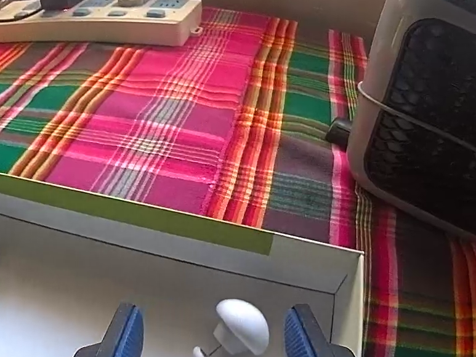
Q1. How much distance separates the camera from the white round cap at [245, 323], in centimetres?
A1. 13.6

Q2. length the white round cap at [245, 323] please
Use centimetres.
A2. 2.4

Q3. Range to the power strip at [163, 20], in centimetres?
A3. 31.4

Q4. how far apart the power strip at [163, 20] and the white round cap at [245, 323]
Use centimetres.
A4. 28.9

